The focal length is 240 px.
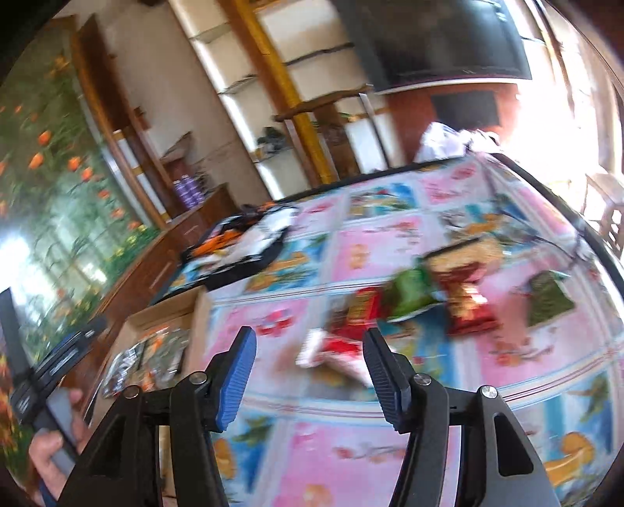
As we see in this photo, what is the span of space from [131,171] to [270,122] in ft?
3.055

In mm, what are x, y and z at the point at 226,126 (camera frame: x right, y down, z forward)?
(-570, -999, 1397)

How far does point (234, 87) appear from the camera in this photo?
1.103 meters

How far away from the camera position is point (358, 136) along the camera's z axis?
131.9cm

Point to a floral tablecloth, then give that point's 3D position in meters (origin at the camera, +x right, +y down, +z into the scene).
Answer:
[371, 250], at (0.085, -0.026, 0.315)

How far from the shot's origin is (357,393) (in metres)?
0.177

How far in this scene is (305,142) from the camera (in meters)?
1.337

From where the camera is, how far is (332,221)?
42.3 centimetres

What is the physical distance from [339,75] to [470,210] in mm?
1330

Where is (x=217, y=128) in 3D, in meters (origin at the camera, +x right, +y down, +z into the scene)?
(-0.652, -1.009, 1.412)

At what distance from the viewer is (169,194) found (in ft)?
4.626

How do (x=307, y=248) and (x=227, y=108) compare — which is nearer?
(x=307, y=248)

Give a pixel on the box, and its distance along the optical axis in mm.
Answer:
(164,316), 364 mm

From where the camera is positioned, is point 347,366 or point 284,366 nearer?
point 347,366

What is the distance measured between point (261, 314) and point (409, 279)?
18.6 cm

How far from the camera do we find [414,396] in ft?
0.222

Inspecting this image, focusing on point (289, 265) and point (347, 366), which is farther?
point (289, 265)

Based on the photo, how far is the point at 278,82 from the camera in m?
1.094
